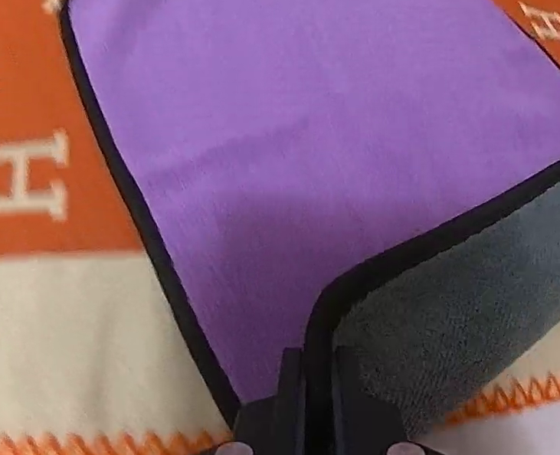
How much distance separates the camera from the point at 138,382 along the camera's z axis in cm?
15.3

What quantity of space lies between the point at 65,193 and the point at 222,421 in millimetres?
113

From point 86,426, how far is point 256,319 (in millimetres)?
72

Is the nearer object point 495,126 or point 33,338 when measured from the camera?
point 33,338

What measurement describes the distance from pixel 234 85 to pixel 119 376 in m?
0.141

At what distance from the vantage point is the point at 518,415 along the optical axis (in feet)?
0.526

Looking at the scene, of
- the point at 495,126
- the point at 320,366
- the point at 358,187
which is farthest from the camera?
the point at 495,126

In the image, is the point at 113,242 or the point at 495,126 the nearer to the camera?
the point at 113,242

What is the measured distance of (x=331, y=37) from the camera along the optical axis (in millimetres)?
247

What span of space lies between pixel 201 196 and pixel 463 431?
137mm

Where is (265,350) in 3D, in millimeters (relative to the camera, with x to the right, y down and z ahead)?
(-5, 42, 159)

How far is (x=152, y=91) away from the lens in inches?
8.32

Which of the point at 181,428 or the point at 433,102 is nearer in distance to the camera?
the point at 181,428

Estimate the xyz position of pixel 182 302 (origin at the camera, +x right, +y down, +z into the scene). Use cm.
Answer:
(-3.5, 2.6, 16.5)

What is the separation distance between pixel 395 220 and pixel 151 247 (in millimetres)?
99

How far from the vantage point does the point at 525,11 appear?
31.6cm

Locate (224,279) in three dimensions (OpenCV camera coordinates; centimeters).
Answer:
(-2.0, 1.9, 17.0)

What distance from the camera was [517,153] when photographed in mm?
224

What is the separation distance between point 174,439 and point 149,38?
0.635ft

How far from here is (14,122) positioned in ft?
0.660

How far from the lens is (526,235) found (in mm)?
163

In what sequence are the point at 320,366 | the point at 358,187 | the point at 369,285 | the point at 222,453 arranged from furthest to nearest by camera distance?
the point at 358,187 > the point at 369,285 > the point at 320,366 > the point at 222,453

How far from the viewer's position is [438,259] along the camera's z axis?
5.90 inches
